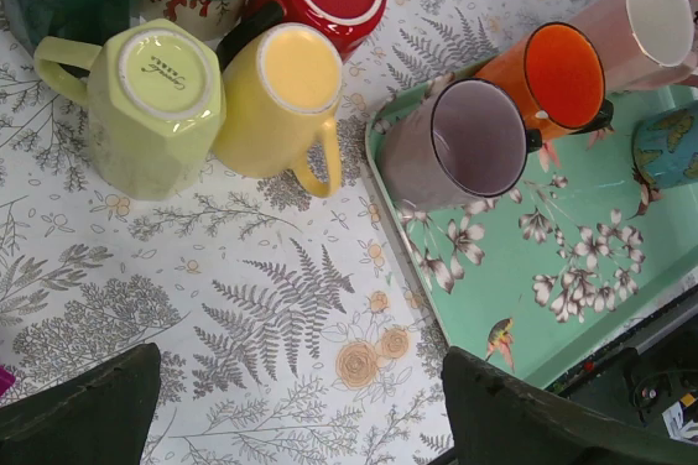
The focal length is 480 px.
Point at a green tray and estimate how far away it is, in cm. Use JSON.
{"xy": [522, 250], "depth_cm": 47.6}
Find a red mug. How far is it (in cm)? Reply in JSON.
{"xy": [344, 16], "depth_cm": 31.6}
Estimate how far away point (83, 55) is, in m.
0.264
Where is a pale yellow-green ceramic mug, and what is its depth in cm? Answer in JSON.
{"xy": [151, 95], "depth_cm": 24.6}
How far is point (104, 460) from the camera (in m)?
0.108
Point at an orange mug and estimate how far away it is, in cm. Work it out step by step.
Location: (551, 72)
Endpoints: (520, 40), (584, 132)
Size in pixels = √((584 − 520)² + (132 − 40)²) = 112 px
True size ≈ 9.0 cm
Depth = focal length × true size / size in pixels = 480 × 9.0 / 112 = 38.6 cm
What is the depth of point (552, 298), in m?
0.490
